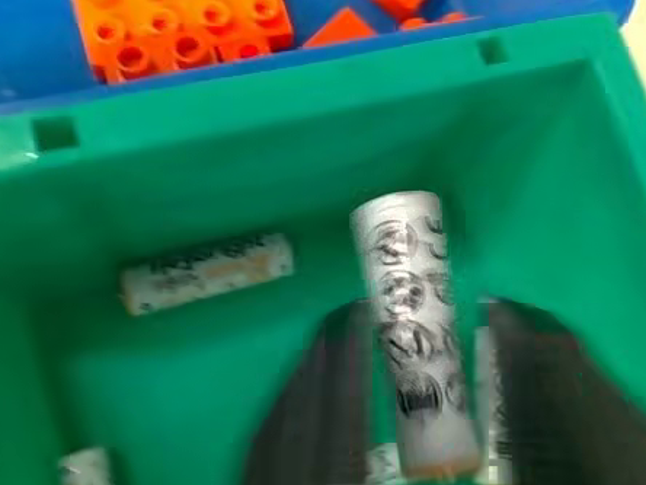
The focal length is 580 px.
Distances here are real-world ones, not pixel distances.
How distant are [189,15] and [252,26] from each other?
1.8 centimetres

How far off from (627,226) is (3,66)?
6.71 inches

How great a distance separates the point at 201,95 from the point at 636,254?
0.284 ft

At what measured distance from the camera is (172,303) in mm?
155

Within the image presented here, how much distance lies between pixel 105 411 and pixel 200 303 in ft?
0.121

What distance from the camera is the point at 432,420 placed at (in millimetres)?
95

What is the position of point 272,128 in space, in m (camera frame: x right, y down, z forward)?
(-0.008, -0.019, 0.100)

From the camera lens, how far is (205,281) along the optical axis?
15.7 cm

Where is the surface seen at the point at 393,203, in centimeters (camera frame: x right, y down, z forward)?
(1.3, -0.7, 10.2)

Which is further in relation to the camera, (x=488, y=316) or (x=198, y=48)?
(x=198, y=48)

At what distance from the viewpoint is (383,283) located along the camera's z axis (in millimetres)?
102

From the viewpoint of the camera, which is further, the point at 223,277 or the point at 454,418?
the point at 223,277

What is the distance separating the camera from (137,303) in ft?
0.501

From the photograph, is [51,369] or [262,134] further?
[51,369]

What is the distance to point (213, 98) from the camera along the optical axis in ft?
0.315

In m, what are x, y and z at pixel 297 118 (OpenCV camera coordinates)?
(-0.004, -0.021, 0.100)

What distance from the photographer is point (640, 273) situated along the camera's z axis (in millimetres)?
110

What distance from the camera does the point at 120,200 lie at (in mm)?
106

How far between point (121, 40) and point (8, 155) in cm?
8.5

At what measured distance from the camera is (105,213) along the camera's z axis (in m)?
0.109
